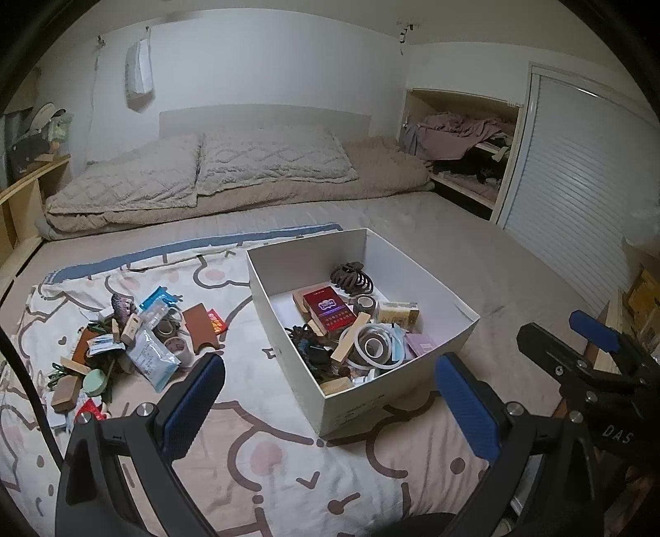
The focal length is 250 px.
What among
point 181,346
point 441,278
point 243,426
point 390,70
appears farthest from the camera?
point 390,70

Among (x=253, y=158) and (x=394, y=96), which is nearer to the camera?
(x=253, y=158)

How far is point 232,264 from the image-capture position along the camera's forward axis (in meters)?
0.589

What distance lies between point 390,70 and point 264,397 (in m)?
1.667

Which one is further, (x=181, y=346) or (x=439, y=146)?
(x=439, y=146)

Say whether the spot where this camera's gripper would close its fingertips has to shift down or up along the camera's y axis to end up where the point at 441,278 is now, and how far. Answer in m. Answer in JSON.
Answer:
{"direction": "up", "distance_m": 0.051}

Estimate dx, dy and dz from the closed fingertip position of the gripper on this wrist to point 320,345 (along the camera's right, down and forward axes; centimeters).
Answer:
(-1.2, 6.1, 26.4)

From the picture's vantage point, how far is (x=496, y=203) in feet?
3.571

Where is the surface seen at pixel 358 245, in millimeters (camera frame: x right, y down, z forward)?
(66, -85, 552)

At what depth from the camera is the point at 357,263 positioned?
555 mm

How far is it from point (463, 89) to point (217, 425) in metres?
1.549

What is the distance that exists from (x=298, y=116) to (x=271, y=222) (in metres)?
0.720

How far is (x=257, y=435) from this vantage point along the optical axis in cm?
29.4

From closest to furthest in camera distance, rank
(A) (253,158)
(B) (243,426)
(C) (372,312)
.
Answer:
1. (B) (243,426)
2. (C) (372,312)
3. (A) (253,158)

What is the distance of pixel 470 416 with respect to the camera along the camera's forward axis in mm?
73

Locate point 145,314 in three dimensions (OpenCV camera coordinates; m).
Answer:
(-0.329, 0.054, 0.370)

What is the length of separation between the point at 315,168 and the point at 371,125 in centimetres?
61.3

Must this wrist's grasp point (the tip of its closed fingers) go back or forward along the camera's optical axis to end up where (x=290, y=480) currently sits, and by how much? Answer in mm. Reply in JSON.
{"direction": "forward", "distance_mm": 117}

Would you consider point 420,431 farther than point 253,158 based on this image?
No

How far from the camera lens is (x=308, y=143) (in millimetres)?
1047

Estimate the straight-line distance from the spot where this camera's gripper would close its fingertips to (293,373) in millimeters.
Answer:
215

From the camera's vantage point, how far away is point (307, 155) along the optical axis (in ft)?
3.323

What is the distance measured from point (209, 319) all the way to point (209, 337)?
40 millimetres

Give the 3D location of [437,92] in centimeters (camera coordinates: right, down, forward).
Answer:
(60.8, -106.9, 102.2)

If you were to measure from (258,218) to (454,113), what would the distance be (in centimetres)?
132.7

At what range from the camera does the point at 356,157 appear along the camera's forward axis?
4.024 feet

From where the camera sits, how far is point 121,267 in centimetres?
48.9
